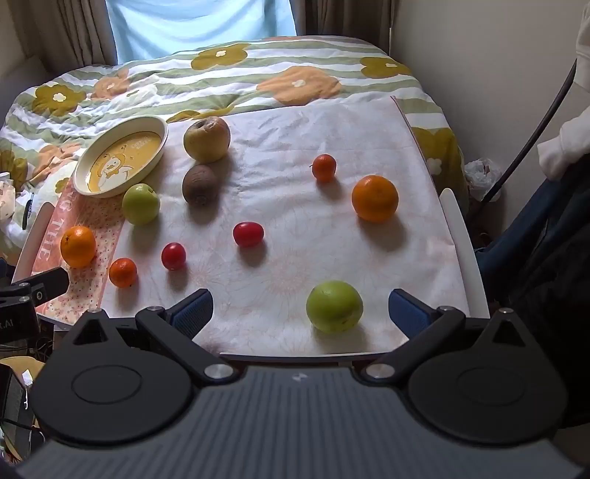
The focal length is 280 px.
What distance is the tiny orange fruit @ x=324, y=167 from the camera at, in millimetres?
365 millimetres

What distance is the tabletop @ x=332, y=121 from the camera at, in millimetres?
463 millimetres

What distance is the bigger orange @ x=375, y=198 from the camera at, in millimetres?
317 millimetres

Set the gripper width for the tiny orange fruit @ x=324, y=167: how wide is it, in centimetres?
3.3 centimetres

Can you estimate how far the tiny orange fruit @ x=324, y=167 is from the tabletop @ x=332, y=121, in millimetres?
148 millimetres

